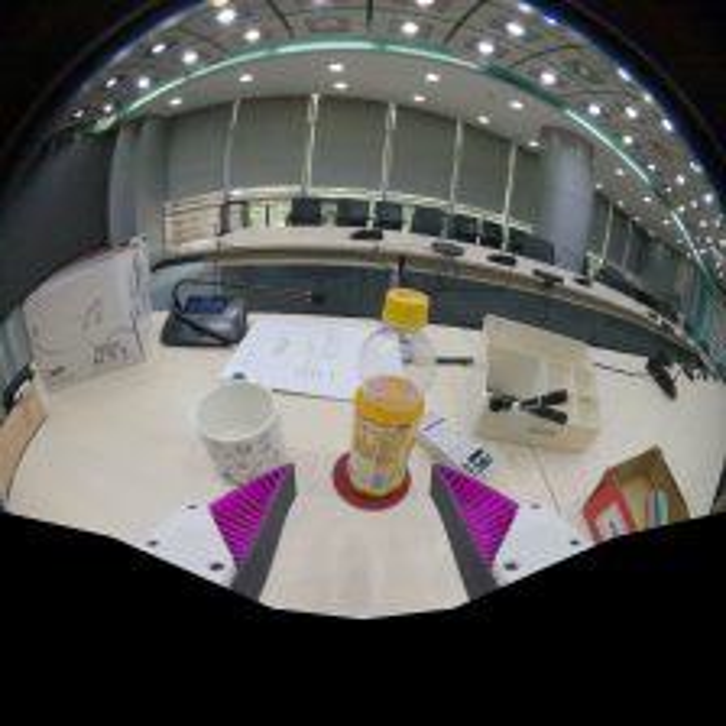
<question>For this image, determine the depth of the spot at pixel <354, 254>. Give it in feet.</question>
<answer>5.0</answer>
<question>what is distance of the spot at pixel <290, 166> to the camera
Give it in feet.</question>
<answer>12.7</answer>
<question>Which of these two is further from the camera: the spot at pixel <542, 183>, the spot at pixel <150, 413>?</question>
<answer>spot at pixel <542, 183></answer>
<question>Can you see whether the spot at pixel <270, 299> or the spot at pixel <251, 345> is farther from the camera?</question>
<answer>spot at pixel <270, 299></answer>
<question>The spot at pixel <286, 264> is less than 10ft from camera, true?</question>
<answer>yes</answer>
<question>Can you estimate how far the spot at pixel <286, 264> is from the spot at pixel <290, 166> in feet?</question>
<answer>12.0</answer>
